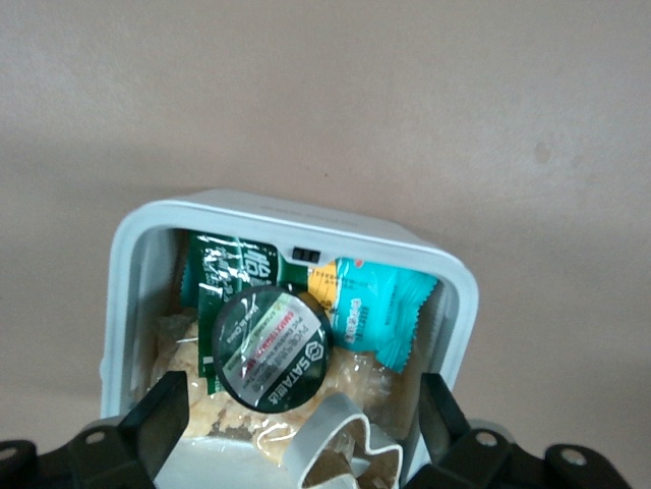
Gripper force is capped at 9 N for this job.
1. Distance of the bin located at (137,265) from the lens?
0.155 m.
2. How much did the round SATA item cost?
I can't tell its price from the photo.
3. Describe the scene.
A white bin sits on a plain beige surface, holding green and teal packets, clear-wrapped pale food-like items and a round black SATA item. A white curved outline shape is near the front of the bin. Two black gripper fingers reach in from the bottom of the view.
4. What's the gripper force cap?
The gripper force is capped at 9 N.
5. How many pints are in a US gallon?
There are 8 pints in a US gallon.
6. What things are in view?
White bin, wrapped packets, round SATA tape roll, white curved outline shape, black gripper fingers
